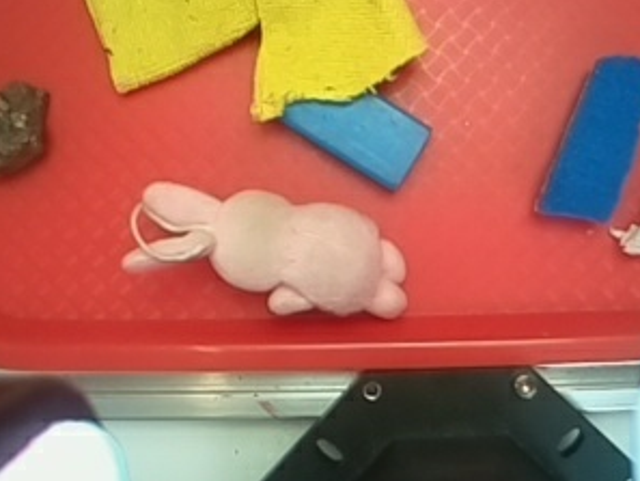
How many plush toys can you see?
I can see one plush toy.
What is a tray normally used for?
A tray is normally used for holding or carrying things.
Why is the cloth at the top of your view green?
It isn't green; it's yellow.
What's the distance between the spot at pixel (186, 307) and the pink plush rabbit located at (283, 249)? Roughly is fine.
2 inches
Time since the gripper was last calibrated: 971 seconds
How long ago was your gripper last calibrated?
971 seconds ago.
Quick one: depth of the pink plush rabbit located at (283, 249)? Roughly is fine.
10 inches
